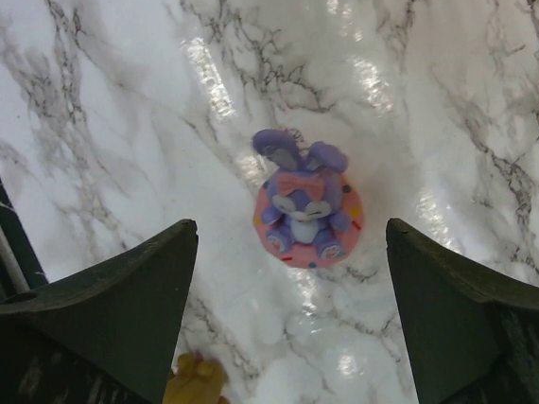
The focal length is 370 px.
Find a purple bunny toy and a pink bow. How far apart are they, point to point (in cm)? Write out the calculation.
Purple bunny toy: pixel (304, 214), depth ≈ 18.2 cm
Pink bow: pixel (288, 182), depth ≈ 16.7 cm
Gap in the image plane ≈ 1.7 cm
Depth gap = 18.2 - 16.7 = 1.5 cm
Straight-line distance = √(gap in the image plane² + depth gap²) = √(1.7² + 1.5²) = 2.3 cm
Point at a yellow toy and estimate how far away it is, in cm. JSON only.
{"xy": [199, 382], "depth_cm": 21.8}
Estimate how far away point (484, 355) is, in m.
0.068
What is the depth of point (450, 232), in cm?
21.4
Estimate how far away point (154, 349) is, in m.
0.107
